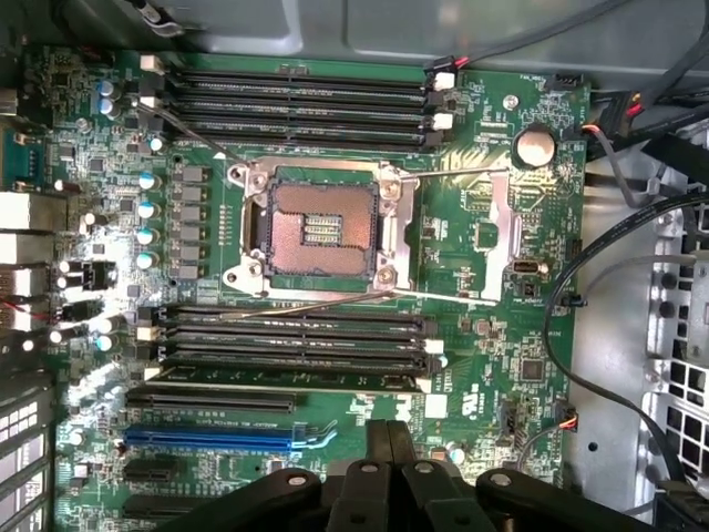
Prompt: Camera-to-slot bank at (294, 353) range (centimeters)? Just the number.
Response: 23.7

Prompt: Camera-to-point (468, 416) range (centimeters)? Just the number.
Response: 24.4

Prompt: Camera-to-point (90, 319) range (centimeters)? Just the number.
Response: 23.7

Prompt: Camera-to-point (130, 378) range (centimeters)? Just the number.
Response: 23.9

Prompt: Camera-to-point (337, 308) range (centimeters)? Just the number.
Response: 23.8

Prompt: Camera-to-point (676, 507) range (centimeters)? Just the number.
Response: 19.2

